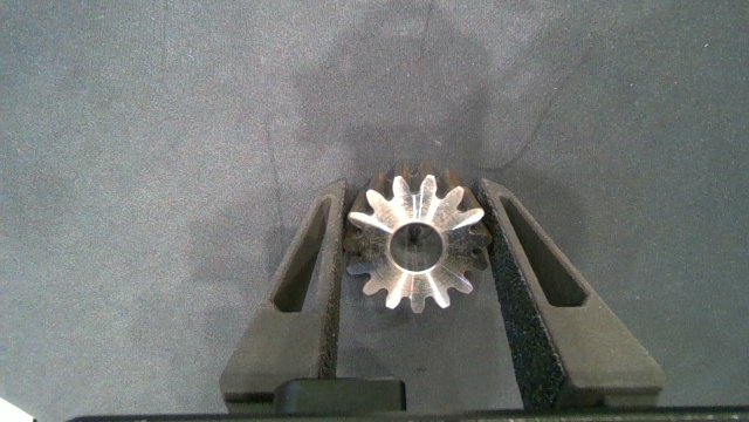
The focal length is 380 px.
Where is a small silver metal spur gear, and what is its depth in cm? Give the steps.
Location: (417, 238)
Endpoints: (409, 298), (428, 165)
Span in pixels = sqrt((428 - 409)^2 + (298 - 165)^2) = 134 px
Physical span ≈ 4.1 cm
Distance = focal length * physical span / span in pixels = 380 * 4.1 / 134 = 11.6 cm
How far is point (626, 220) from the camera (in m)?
0.12
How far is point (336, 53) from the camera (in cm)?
11.5
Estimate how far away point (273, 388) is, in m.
0.06
